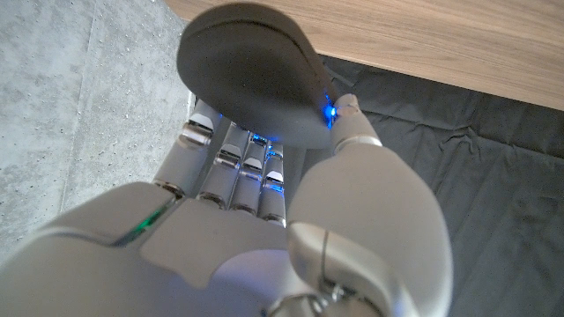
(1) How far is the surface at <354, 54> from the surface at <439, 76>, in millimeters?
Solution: Around 183mm, point to point.
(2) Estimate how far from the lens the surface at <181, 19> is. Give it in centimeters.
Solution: 49.4cm from the camera.
